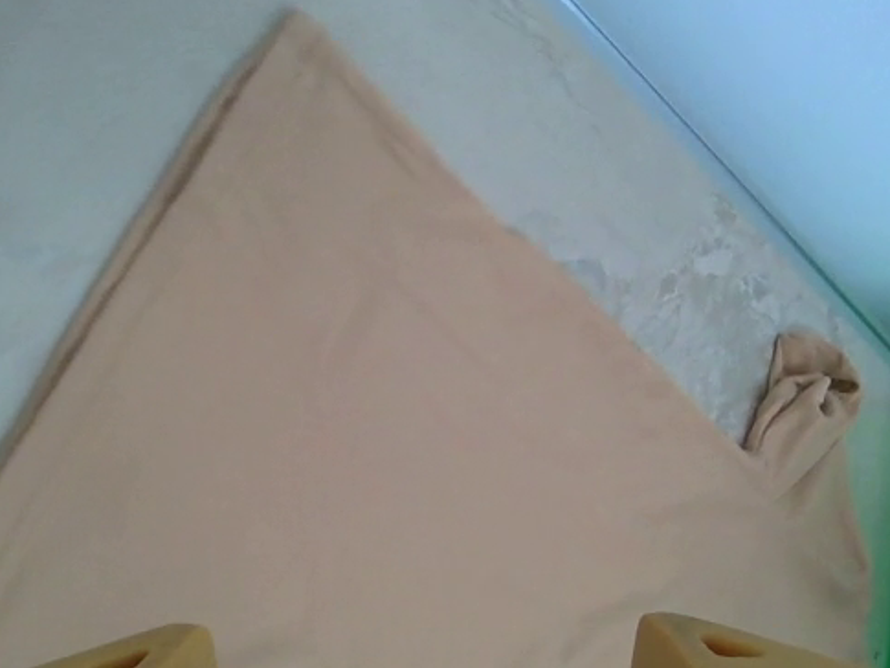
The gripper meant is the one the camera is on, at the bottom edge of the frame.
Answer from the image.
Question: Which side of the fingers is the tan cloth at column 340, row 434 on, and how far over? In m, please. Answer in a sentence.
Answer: With respect to the gripper tips, the lateral displacement of the tan cloth at column 340, row 434 is 0.030 m left.

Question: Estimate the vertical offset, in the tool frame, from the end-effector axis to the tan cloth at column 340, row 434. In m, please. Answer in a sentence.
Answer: In the gripper frame, the vertical correction needed to align with the tan cloth at column 340, row 434 is 0.064 m down.

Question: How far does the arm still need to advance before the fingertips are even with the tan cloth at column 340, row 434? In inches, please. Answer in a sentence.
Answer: The along-axis distance from the fingertips to the tan cloth at column 340, row 434 works out to 6.7 in.

